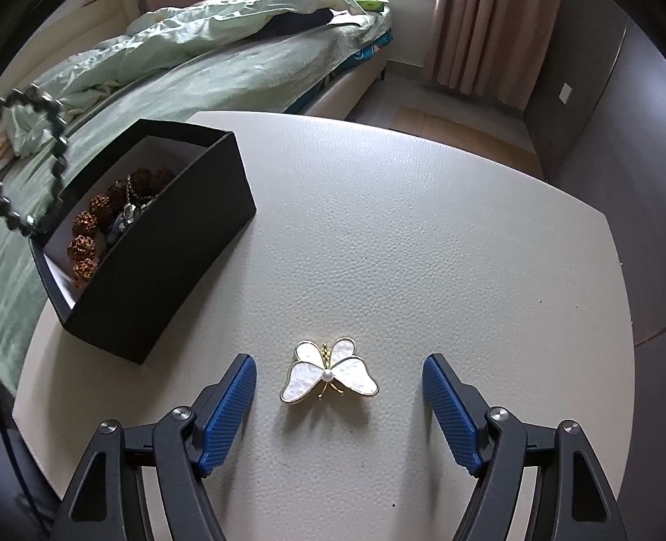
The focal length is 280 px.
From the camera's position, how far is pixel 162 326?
0.130m

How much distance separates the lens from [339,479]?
0.094 m

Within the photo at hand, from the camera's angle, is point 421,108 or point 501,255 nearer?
point 501,255

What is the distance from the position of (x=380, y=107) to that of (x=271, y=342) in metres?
1.234

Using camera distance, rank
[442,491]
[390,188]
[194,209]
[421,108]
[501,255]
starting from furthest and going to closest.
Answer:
[421,108], [390,188], [501,255], [194,209], [442,491]

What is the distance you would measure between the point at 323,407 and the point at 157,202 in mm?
120

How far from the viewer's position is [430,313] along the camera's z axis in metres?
0.134

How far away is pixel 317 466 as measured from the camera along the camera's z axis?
0.098m

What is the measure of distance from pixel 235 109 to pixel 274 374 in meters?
0.367

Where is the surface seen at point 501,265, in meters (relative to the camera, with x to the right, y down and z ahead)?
(0.103, -0.004, 0.147)

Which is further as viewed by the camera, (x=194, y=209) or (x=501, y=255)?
(x=501, y=255)

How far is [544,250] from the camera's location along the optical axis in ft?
0.495

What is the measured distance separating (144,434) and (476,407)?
10.8 cm

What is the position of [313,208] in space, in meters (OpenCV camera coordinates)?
(-0.012, -0.039, 0.170)

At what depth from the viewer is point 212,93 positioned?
0.300m

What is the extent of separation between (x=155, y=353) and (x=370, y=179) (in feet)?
0.568

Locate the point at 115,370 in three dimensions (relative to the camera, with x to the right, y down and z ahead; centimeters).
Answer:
(-12.8, 5.6, 11.6)

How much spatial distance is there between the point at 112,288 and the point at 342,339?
112mm

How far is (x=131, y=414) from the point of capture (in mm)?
104

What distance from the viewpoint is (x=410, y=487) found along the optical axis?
0.297ft

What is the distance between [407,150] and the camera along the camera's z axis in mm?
201

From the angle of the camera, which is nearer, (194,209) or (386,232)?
(194,209)

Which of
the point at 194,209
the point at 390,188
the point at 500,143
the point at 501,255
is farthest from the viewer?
the point at 500,143
